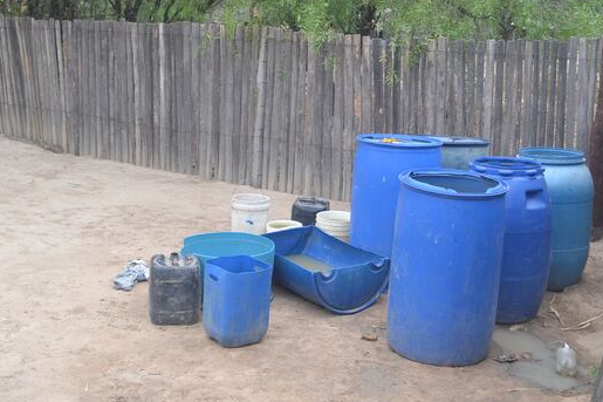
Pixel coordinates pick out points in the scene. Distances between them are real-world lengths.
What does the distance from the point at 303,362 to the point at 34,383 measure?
1.54 meters

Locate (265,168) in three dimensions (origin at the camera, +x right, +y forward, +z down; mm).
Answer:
(-433, 9326, -392)

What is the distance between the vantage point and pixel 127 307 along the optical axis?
18.1 ft

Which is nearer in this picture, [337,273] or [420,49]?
[337,273]

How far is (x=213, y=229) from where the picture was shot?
754 cm

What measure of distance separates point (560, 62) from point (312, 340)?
148 inches

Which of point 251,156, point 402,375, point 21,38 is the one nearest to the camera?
point 402,375

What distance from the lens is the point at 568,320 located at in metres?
5.61

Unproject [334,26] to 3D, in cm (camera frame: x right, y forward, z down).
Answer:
(39, 915, -205)

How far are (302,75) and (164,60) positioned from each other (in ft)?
7.34

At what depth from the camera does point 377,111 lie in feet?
27.4

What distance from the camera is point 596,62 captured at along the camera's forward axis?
705 cm

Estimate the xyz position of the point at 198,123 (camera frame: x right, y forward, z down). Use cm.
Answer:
(-131, 991, -98)

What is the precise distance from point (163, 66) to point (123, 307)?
5.24 m

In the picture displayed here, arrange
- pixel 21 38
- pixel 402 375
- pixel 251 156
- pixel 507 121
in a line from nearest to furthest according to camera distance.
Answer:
pixel 402 375 < pixel 507 121 < pixel 251 156 < pixel 21 38

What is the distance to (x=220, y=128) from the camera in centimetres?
968

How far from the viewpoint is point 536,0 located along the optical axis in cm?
831

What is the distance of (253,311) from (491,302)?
56.6 inches

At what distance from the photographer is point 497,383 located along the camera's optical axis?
456cm

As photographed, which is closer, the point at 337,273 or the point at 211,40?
the point at 337,273

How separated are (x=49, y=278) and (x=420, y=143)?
9.94ft

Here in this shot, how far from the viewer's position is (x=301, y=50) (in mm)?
8755

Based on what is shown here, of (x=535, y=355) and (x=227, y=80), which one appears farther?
(x=227, y=80)
